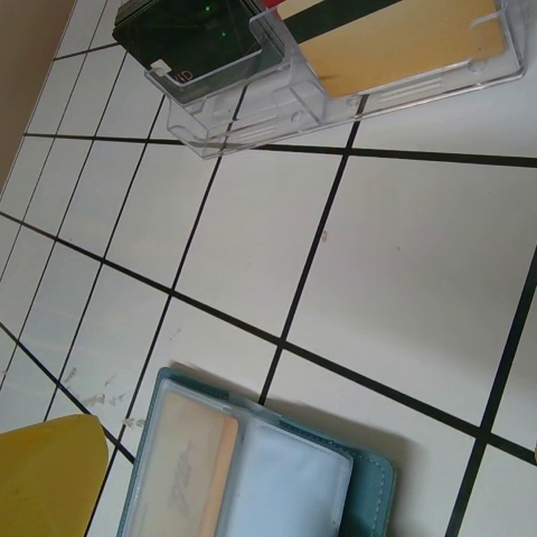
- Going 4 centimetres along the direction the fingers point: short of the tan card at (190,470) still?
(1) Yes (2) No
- 1
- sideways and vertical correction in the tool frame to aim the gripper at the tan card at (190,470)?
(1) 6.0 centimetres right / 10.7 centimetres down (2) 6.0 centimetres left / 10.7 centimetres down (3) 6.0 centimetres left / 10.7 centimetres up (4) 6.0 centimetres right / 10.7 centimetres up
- 2
